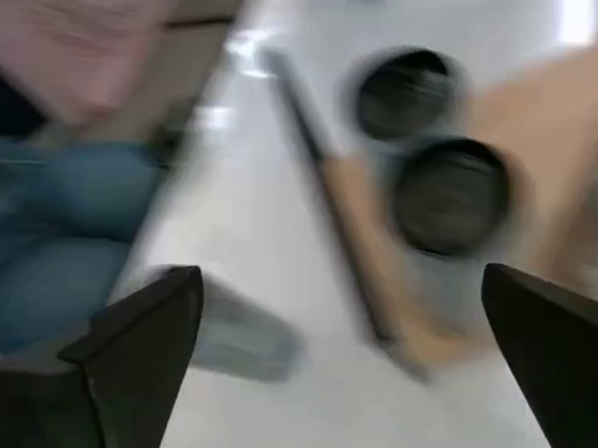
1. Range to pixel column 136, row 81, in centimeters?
~210.0 centimeters
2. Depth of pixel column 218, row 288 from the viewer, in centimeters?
~24.9 centimeters
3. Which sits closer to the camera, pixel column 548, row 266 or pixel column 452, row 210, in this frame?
pixel column 452, row 210
